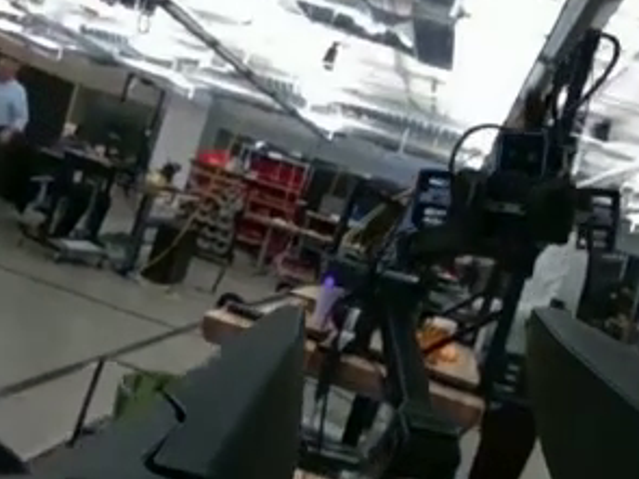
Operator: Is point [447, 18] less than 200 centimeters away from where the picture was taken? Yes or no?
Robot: No
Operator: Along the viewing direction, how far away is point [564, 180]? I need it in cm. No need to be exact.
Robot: 62 centimeters
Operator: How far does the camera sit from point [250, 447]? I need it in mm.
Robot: 73 millimeters
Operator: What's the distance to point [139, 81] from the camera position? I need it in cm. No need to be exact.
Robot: 597 centimeters
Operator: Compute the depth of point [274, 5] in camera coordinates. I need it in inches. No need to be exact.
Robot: 226 inches
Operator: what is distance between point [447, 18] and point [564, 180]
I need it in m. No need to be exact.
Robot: 4.54 meters
